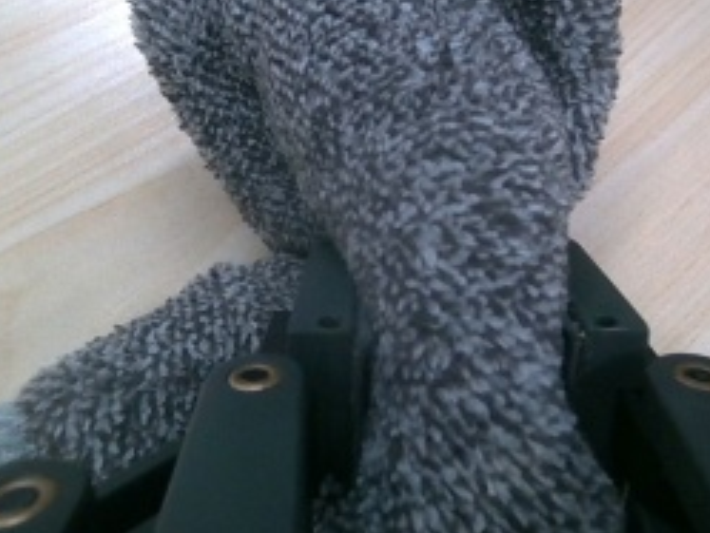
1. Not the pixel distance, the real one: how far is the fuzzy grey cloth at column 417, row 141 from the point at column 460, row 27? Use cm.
1.9 centimeters
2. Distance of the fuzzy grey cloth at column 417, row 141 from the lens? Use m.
0.079 meters
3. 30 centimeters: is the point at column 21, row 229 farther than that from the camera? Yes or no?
no
